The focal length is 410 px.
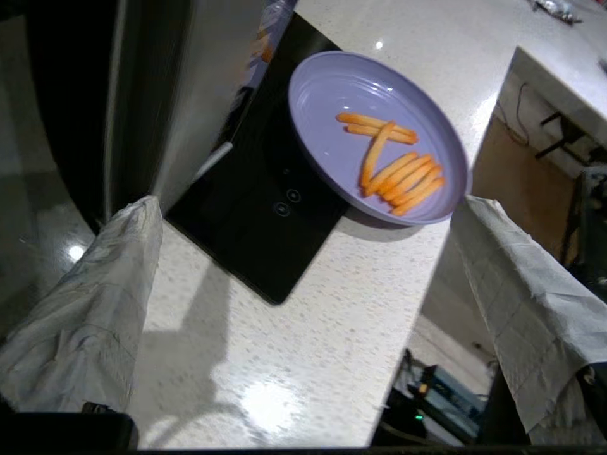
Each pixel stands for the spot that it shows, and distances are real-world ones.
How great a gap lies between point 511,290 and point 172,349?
0.202 metres

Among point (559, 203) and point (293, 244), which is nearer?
point (293, 244)

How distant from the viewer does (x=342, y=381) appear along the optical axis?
0.289 meters

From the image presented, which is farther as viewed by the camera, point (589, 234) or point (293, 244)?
point (589, 234)

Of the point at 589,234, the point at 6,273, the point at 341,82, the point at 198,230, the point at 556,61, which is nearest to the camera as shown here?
the point at 6,273

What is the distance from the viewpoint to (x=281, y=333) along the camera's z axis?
0.285 meters

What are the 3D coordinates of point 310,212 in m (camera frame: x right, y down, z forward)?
(0.005, -0.012, 0.342)

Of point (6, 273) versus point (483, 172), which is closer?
point (6, 273)

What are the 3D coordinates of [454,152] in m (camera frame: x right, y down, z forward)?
(0.154, -0.077, 0.438)

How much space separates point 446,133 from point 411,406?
2.383 feet

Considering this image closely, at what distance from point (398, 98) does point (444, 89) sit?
0.442 feet

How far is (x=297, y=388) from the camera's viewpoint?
0.892 ft

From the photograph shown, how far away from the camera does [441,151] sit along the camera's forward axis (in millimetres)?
444

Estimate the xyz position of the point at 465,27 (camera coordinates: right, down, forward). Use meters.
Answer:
(0.253, -0.314, 0.670)

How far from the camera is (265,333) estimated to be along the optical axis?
27.9cm

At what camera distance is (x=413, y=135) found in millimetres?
436

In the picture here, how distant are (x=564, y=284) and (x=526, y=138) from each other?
253.4 centimetres

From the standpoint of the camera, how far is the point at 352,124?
0.406 meters

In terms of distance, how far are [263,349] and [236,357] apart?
20 millimetres

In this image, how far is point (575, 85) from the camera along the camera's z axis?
2.482ft

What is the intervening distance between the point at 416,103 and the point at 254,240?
10.34 inches

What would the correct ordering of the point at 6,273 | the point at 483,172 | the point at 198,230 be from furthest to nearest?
the point at 483,172 → the point at 198,230 → the point at 6,273

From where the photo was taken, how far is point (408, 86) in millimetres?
457
